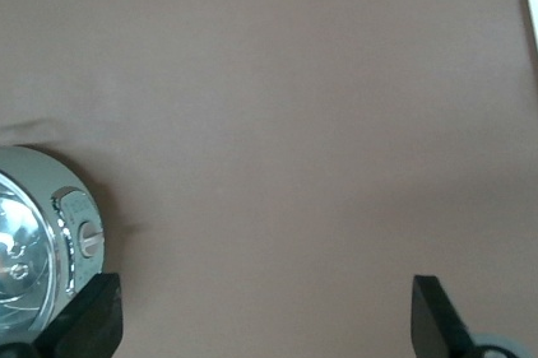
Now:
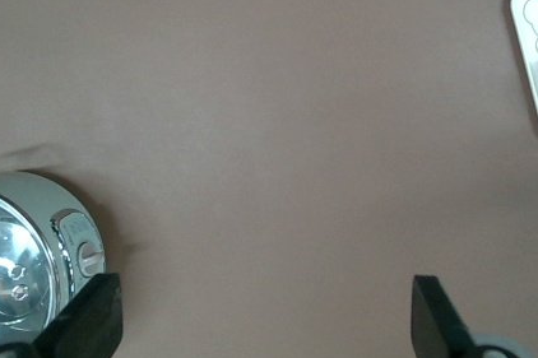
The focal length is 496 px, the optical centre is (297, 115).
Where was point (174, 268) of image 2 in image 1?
[174, 250]
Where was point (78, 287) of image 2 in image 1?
[78, 270]
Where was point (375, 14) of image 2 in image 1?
[390, 0]
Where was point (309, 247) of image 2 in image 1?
[313, 235]
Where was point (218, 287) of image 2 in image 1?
[219, 271]
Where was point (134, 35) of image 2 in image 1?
[141, 10]
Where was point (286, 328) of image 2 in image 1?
[286, 315]
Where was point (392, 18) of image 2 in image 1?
[407, 5]
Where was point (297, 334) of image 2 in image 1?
[297, 321]
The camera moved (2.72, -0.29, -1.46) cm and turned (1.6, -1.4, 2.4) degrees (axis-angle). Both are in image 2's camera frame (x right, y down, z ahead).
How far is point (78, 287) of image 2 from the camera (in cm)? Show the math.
In image 1: (78, 270)
Lens distortion: small
Without the rotation = (78, 270) rotated by (-1.6, 1.4, -2.4) degrees = (97, 292)
Shift in x = 97 - 78 = 19 px
Pixels from centre = 97 - 297 = -200 px
Depth = (focal length * move right - pixels from centre * move ahead) / shift = (496 * 2.72 - (-200) * (-1.46)) / 19 = (1349.12 - 292) / 19 = 1057.12 / 19 = 55.6 cm
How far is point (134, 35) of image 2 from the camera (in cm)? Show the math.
In image 1: (141, 10)
Lens distortion: small
Without the rotation = (141, 10) rotated by (-1.6, 1.4, -2.4) degrees = (151, 31)
Shift in x = 151 - 134 = 17 px
Pixels from centre = 151 - 297 = -146 px
Depth = (focal length * move right - pixels from centre * move ahead) / shift = (496 * 2.72 - (-146) * (-1.46)) / 17 = (1349.12 - 213.16) / 17 = 1135.96 / 17 = 66.8 cm
